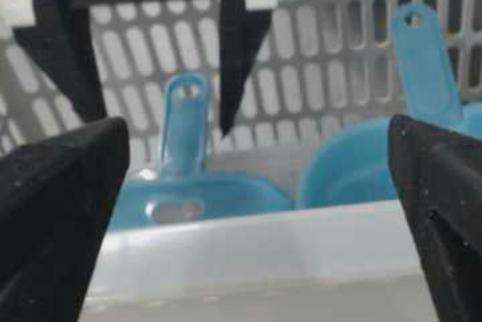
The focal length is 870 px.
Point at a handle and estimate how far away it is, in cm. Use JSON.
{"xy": [429, 85], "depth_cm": 41.2}
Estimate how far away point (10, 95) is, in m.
0.536
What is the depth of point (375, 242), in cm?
20.8
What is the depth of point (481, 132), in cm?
40.4
